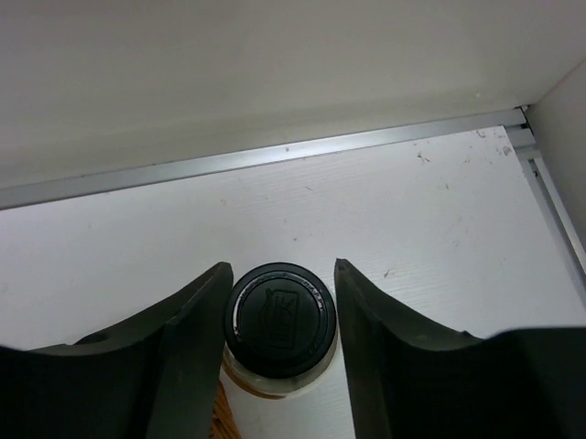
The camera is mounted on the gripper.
Guess how far point column 140, row 38 is from the lens. (Unit: inches) Answer: 9.4 in.
Of point column 69, row 102 and point column 240, row 265, which one is farther from the camera? Answer: Point column 240, row 265.
Give me the range from the camera to point column 418, row 332. (Unit: inches) Answer: 2.9 in.
Please compute the straight-line distance between point column 140, row 38 and point column 418, row 332. (Unit: inches) Answer: 10.1 in.
Estimate the true distance between point column 568, row 229 and point column 156, row 44. (Unit: inches) Answer: 17.4 in.
is the camera less than 2 in away from point column 450, row 330
Return a boolean. Answer: False
Are the camera and point column 568, row 229 more than 7 in apart? Return a boolean. Answer: True
Find the distance between point column 450, row 330 and point column 240, row 265. (Unit: inches) Answer: 11.2 in.
